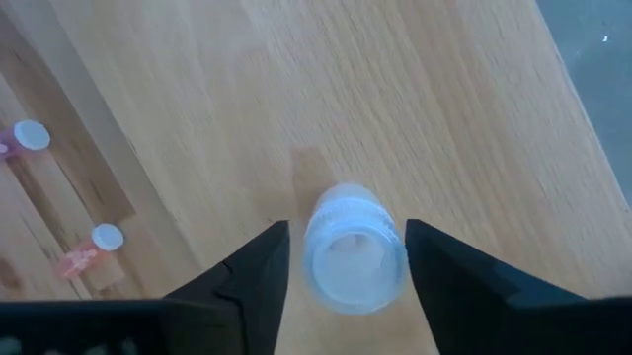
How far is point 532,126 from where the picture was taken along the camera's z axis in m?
0.15

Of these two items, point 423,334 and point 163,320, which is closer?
point 163,320

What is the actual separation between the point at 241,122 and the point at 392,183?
0.08 meters

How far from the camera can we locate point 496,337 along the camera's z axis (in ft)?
0.20

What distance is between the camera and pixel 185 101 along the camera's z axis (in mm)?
150

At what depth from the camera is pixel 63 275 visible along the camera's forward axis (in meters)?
0.32

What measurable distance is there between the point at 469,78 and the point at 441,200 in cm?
5.8

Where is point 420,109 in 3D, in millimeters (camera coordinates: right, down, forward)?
(45, -32, 147)

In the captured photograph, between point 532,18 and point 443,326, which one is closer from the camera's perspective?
point 443,326

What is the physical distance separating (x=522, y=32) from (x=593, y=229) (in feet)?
0.33

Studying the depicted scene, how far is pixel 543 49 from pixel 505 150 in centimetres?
4.8

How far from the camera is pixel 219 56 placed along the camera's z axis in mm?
147

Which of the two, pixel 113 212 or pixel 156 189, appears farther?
pixel 113 212

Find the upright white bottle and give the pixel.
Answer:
(353,248)

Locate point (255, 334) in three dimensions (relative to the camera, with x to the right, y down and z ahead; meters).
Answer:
(-0.014, 0.033, 0.068)

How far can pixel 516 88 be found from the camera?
145 millimetres

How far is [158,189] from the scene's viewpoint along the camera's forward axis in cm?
15.6

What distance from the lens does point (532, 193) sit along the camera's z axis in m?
0.15
